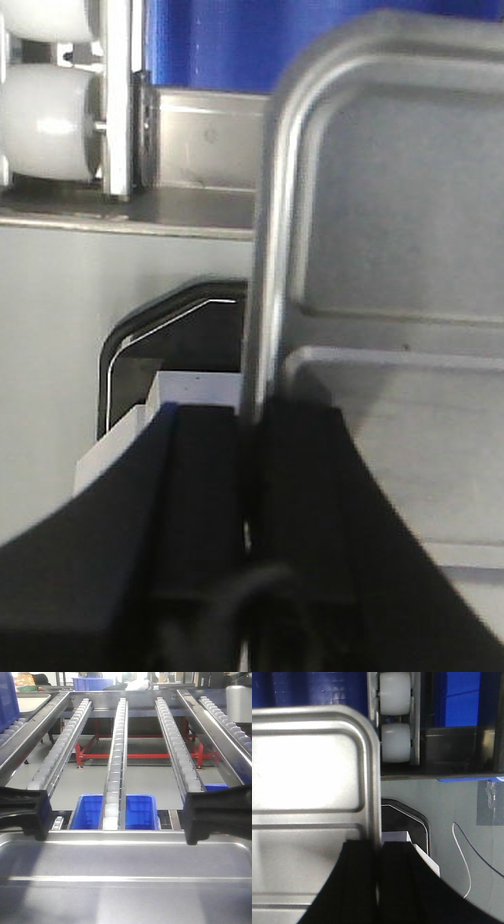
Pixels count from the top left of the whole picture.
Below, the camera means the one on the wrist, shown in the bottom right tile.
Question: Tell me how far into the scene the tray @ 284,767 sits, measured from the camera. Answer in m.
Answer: Around 0.104 m

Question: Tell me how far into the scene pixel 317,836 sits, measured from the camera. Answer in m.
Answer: Around 0.111 m

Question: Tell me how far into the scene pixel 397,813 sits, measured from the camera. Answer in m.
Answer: Around 0.893 m

